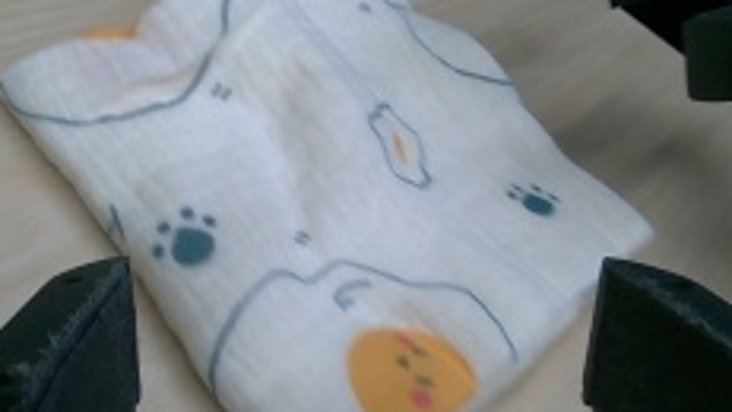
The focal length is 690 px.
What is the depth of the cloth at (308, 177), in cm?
18.5
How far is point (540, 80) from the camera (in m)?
0.292
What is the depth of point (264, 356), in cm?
14.8
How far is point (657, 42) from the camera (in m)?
0.360
